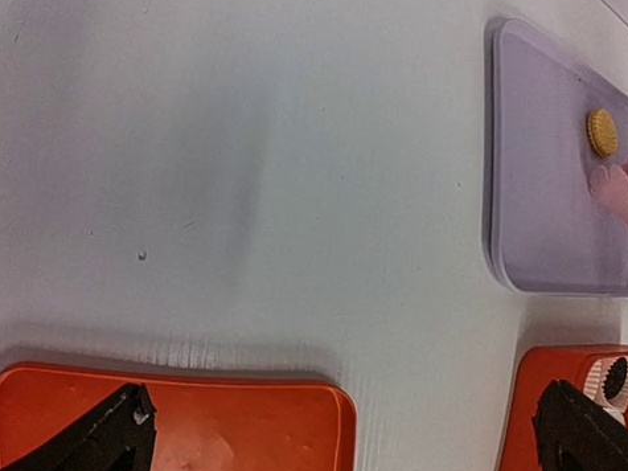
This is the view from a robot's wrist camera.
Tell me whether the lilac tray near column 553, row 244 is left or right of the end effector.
right
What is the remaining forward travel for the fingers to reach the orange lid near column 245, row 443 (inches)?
2.5
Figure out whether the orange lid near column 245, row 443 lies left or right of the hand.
left
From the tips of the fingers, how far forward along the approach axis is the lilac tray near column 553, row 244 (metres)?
0.224
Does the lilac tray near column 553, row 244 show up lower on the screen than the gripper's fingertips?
no
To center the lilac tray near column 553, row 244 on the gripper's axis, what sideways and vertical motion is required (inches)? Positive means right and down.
[6.7, 4.0]
